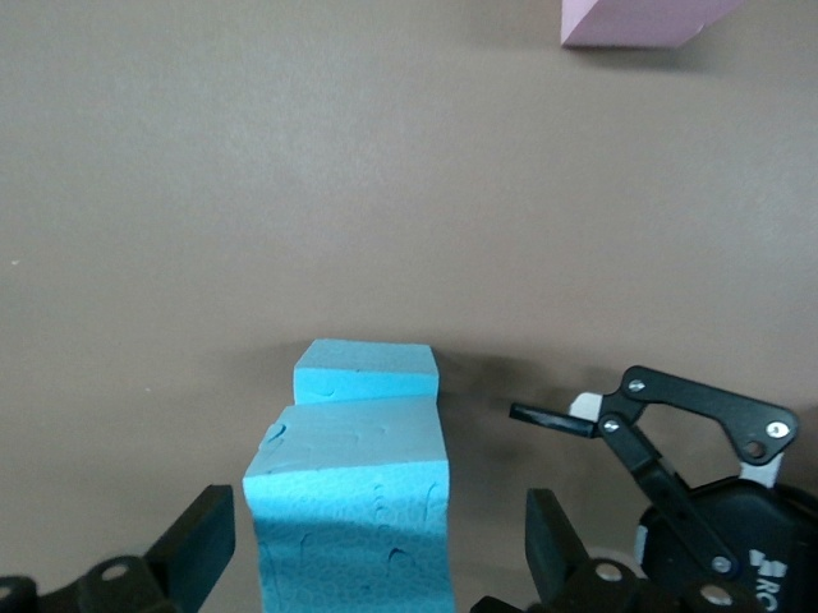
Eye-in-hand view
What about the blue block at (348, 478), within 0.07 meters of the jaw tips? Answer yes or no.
Yes

